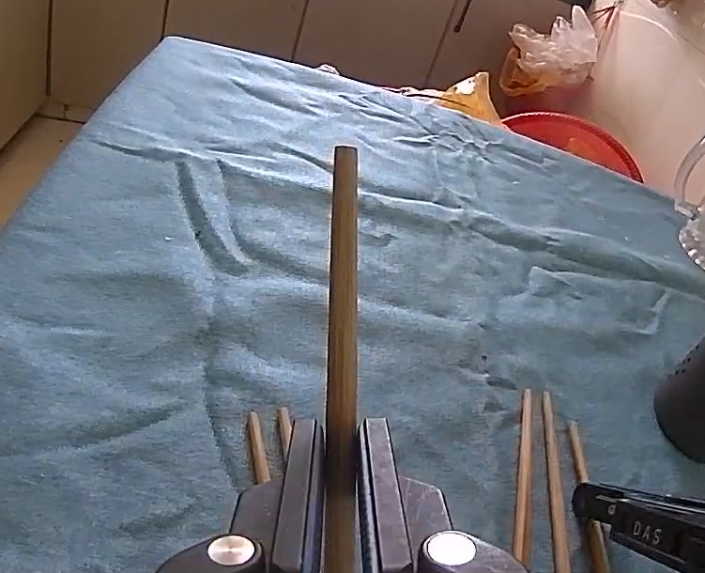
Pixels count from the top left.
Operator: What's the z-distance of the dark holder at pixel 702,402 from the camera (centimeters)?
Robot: approximately 32.3cm
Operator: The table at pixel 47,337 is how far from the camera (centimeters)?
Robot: approximately 26.3cm
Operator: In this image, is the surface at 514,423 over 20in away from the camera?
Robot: no
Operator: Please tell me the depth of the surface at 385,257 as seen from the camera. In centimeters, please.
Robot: approximately 38.9cm
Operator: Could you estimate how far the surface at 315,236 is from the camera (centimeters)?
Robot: approximately 38.3cm
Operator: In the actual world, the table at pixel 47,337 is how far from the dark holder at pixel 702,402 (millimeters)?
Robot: approximately 392mm
